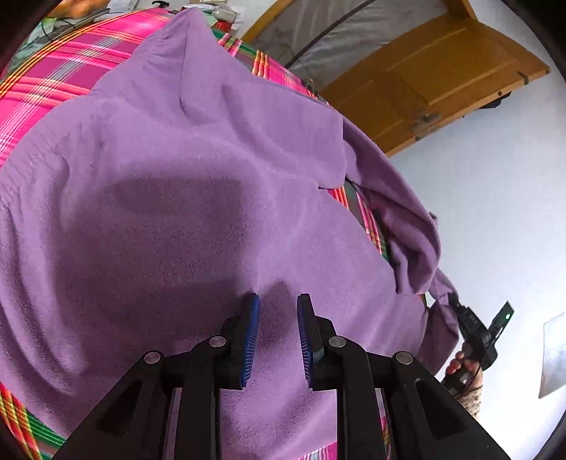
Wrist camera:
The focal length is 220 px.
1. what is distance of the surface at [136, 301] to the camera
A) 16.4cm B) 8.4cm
B) 8.4cm
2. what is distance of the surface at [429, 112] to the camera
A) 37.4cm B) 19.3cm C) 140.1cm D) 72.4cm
D) 72.4cm
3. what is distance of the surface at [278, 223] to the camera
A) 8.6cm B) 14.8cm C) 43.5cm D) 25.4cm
B) 14.8cm
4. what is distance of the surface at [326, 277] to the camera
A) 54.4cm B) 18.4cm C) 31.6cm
B) 18.4cm
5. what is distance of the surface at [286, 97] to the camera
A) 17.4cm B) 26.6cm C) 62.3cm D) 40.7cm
A) 17.4cm
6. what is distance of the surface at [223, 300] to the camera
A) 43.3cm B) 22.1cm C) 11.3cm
C) 11.3cm
